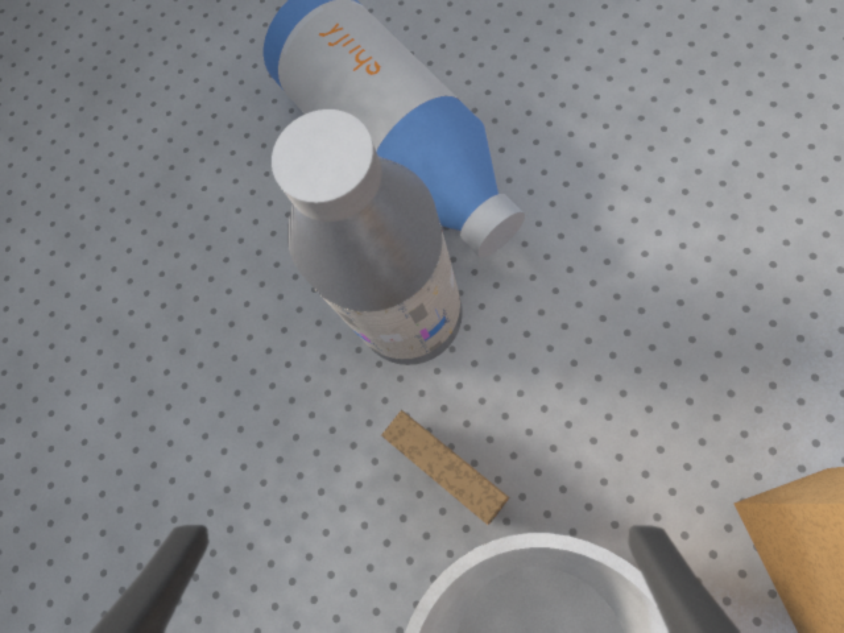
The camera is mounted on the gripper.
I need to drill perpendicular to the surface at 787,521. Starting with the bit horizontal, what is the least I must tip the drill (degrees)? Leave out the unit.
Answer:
0
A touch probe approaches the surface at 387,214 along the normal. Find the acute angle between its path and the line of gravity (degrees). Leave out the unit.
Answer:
65
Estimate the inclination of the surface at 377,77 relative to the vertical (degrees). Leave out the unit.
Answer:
87
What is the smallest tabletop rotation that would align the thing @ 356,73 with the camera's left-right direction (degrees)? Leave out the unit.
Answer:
51
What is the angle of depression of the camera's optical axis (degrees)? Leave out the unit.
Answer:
72
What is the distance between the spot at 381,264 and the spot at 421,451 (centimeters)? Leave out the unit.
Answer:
9.6
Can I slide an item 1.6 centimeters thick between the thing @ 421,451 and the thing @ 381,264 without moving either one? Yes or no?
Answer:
yes
